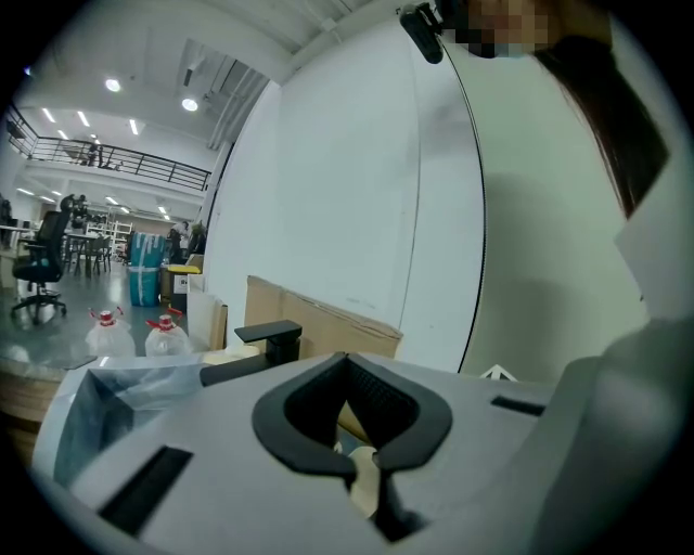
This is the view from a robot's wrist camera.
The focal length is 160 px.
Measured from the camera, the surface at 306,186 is 438 mm away.
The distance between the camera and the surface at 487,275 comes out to 168 mm.
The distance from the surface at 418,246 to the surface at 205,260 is 2273 mm.
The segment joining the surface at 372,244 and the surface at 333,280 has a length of 110 mm.
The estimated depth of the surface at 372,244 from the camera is 283 mm.
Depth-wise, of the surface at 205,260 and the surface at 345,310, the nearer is the surface at 345,310.
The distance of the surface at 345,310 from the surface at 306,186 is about 370 mm.
